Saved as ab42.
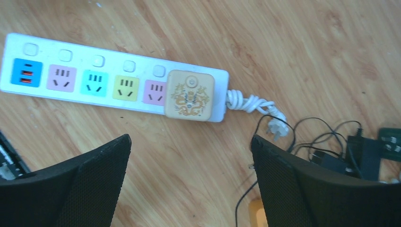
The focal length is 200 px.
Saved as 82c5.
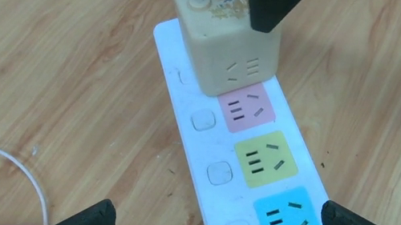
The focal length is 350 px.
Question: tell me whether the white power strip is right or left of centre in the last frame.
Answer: Right

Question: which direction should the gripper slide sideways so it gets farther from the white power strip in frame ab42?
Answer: Right

